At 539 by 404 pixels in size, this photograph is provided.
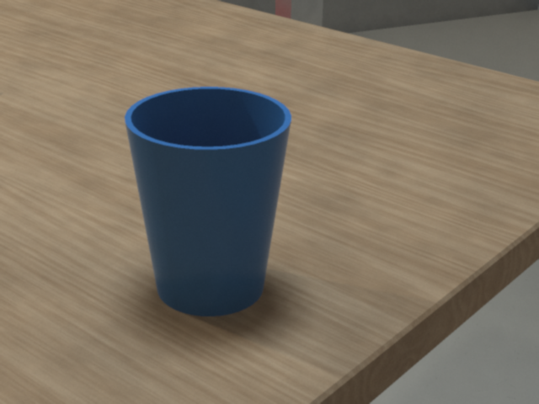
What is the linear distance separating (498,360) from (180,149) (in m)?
1.66

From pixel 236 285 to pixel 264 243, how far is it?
0.083ft

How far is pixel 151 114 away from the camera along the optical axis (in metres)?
0.48

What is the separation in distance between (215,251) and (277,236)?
102 millimetres

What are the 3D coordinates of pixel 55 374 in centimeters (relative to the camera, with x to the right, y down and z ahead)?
(-9.8, 7.9, 43.4)

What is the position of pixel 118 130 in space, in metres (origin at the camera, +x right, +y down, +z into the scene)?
(-0.110, -0.053, 0.690)

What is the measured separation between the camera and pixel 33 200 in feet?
1.93

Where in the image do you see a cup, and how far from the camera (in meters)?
(209,192), 0.436 meters

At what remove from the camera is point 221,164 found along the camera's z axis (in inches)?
16.85

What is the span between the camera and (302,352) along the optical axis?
45.3 cm

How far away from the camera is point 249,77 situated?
0.80 metres

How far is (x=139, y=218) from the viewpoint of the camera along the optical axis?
22.43 inches

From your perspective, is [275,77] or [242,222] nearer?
[242,222]

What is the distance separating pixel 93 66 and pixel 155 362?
426mm

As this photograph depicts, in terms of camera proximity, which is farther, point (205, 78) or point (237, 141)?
point (205, 78)

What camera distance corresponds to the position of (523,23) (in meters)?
4.16

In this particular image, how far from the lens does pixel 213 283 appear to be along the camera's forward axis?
1.529 feet
